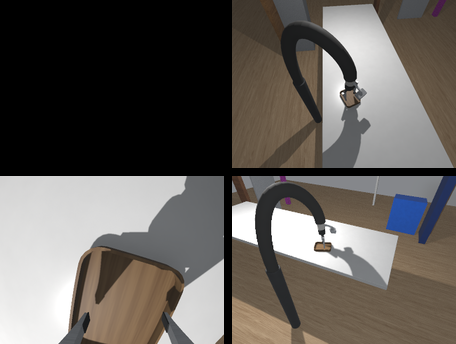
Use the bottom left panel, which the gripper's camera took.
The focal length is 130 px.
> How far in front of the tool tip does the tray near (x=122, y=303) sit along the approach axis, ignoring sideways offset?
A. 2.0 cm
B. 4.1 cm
A
